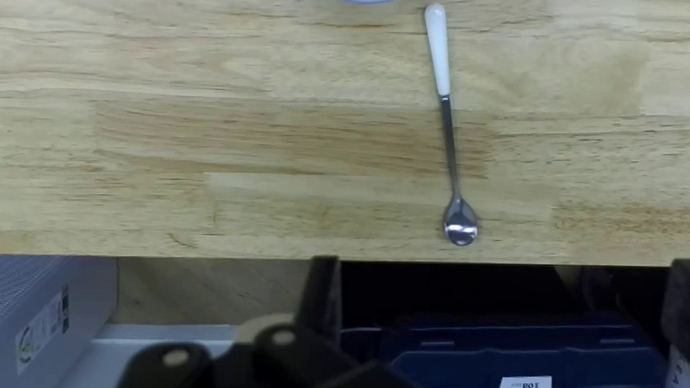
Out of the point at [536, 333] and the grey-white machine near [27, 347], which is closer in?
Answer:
point at [536, 333]
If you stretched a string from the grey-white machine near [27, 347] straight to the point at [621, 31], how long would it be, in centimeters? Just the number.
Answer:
93.9
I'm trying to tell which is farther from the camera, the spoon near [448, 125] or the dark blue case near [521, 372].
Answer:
dark blue case
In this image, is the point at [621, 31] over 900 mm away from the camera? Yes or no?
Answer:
No.
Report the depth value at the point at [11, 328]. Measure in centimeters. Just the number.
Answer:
90.2
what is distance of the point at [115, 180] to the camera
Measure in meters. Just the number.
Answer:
0.460
